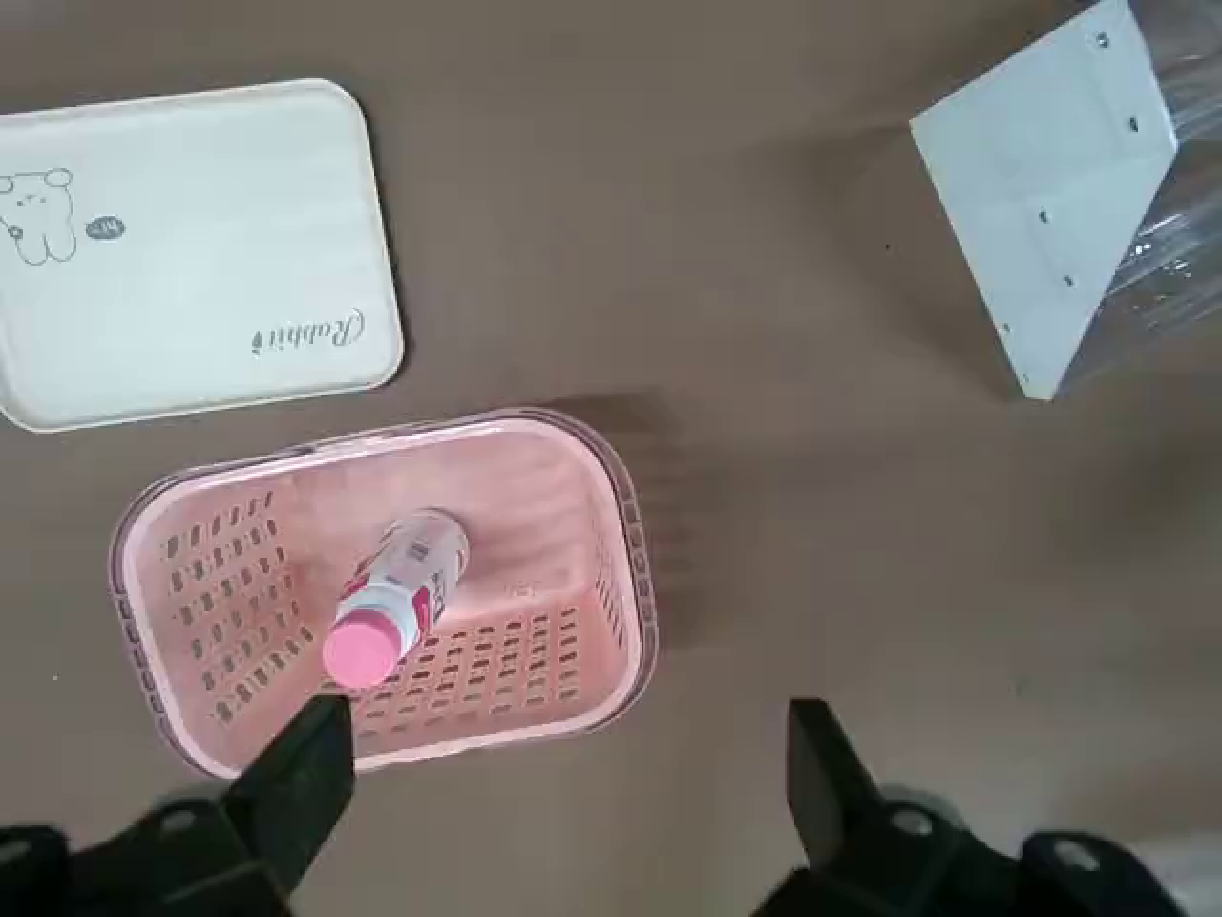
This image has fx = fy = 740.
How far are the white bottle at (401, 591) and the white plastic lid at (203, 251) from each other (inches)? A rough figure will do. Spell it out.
Twelve inches.
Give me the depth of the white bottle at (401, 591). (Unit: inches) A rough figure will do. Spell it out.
Seventeen inches.
